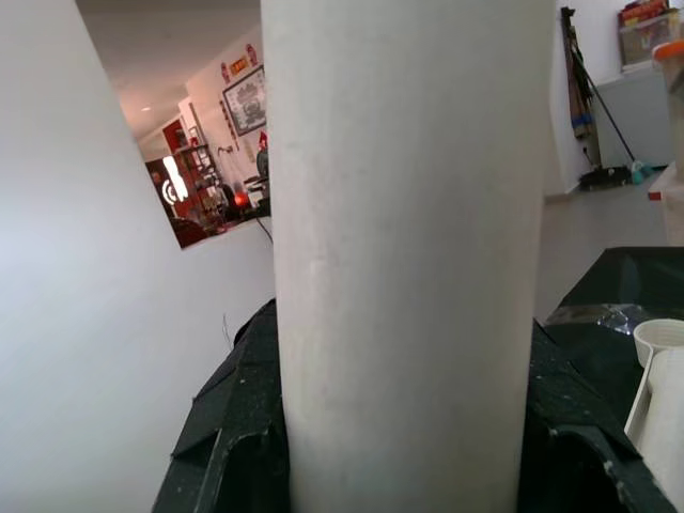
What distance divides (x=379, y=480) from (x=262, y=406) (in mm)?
19

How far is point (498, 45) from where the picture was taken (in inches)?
2.09

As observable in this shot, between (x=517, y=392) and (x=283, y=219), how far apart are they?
0.129ft

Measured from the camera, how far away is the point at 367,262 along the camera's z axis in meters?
0.05

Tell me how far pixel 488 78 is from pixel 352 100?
17mm

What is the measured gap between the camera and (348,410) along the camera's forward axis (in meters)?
0.06

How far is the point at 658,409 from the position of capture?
385mm

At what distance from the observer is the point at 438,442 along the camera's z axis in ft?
0.18

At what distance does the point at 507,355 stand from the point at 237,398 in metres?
0.04

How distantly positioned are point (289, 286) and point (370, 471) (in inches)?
1.04

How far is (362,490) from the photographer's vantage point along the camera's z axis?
5.7cm

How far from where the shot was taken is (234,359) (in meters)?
0.07

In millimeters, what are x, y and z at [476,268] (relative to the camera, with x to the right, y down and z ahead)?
(17, 2, 54)

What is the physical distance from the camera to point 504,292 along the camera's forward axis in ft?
0.18

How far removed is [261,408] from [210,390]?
0.01 metres

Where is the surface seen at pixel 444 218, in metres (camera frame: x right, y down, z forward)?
(0.012, -0.004, 0.053)

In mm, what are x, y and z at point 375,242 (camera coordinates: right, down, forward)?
(4, -2, 53)

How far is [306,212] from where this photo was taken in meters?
0.06
